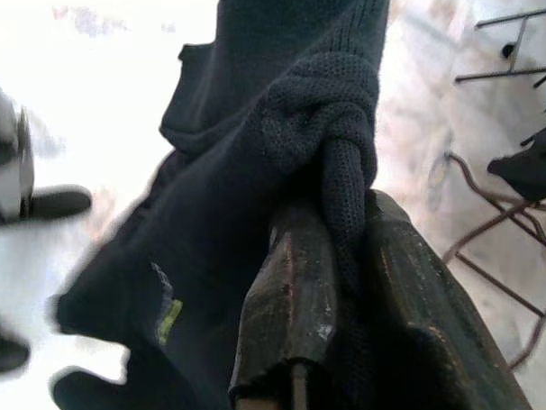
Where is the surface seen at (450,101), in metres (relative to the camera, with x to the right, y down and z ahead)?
(0.626, -0.366, 1.284)

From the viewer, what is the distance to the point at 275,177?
0.08m

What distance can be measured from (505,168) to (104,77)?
2.730 ft

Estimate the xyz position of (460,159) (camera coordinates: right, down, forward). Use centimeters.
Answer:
(58.4, -14.2, 112.9)

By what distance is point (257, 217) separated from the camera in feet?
0.29

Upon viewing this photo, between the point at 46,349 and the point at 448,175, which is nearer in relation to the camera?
the point at 46,349

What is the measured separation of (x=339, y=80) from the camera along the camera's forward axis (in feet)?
0.25

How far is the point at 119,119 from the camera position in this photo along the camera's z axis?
80.4cm

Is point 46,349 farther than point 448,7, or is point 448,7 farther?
point 448,7

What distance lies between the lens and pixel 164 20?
905 millimetres

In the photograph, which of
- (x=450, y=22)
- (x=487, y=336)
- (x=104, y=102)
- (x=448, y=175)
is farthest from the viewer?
(x=450, y=22)

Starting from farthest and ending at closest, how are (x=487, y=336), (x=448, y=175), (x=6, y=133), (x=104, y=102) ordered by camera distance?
(x=448, y=175) → (x=104, y=102) → (x=6, y=133) → (x=487, y=336)

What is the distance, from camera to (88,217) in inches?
28.86

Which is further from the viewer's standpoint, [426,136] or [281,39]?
[426,136]

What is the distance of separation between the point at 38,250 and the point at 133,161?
0.25 metres

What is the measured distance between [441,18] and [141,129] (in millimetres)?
1227

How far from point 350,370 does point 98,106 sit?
86.3 centimetres

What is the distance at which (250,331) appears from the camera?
0.06 metres

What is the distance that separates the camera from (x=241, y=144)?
0.263 feet

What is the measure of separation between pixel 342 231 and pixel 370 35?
0.168 ft

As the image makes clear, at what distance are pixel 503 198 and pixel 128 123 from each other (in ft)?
3.06

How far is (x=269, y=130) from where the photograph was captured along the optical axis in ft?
0.25

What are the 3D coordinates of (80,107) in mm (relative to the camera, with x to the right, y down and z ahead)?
(-409, -206, 775)
